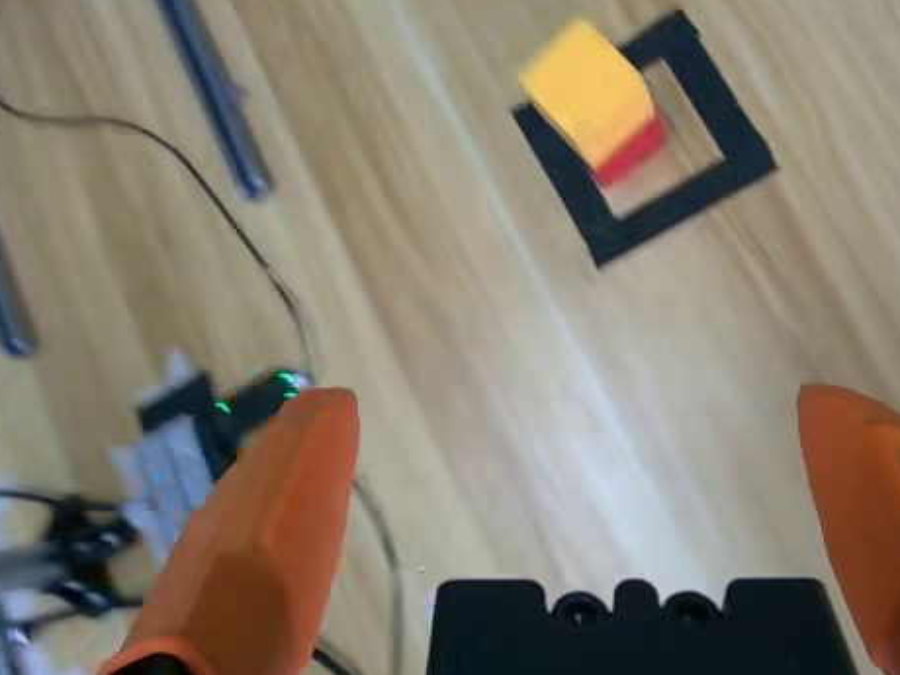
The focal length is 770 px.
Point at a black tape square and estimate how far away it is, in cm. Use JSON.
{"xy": [674, 42], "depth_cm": 39.7}
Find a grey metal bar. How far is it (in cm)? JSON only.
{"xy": [218, 90], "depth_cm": 44.5}
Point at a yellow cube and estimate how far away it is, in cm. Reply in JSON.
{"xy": [582, 85], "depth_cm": 32.2}
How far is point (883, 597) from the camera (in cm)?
11.2
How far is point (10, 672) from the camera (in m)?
0.46
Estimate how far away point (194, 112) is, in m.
0.46
